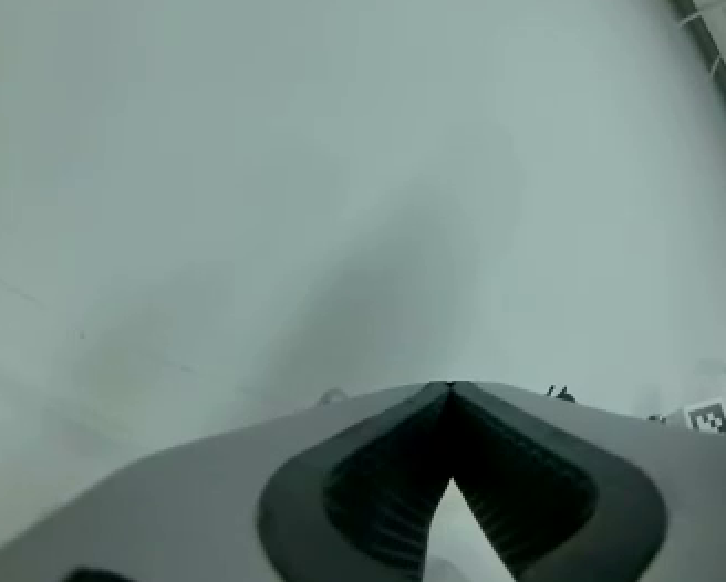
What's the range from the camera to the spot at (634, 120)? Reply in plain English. Looks like 71.0cm.
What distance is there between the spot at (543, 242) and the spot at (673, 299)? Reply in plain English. Approximately 79.8cm.
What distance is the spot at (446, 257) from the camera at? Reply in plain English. Around 58.8cm.
